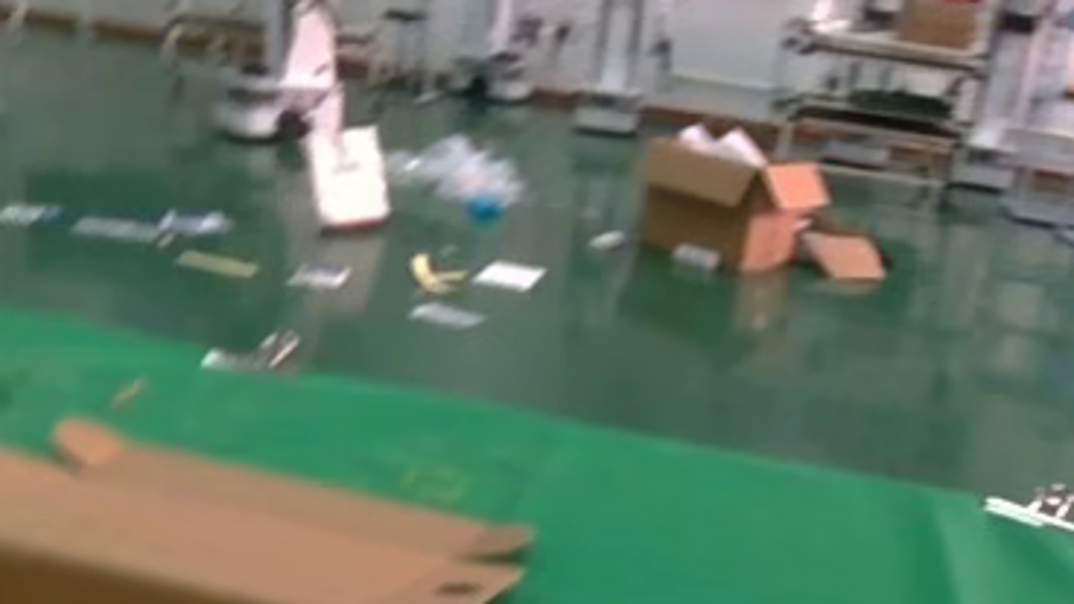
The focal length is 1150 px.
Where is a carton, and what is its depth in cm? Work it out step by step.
Position in the image: (713, 205)
Edges: (647, 196), (802, 223)
Apparent size = sqrt((802 - 647)**2 + (223 - 196)**2) = 157 px
Real size ~ 65.2 cm
Depth = focal length * real size / apparent size = 1150 * 65.2 / 157 = 477.6 cm
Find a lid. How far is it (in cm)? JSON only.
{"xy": [13, 500], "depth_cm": 58.5}
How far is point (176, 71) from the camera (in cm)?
660.1
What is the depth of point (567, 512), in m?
0.740
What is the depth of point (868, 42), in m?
6.094
